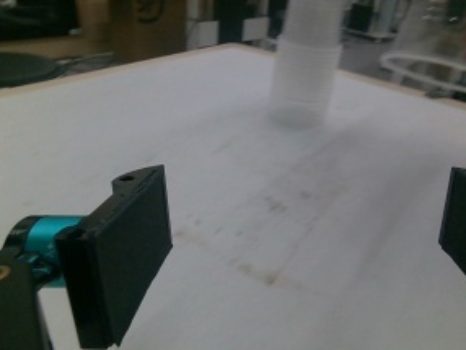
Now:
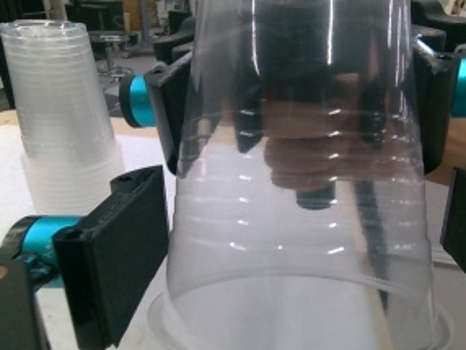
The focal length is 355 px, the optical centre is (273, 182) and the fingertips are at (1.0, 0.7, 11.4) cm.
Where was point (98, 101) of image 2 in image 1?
[337, 16]
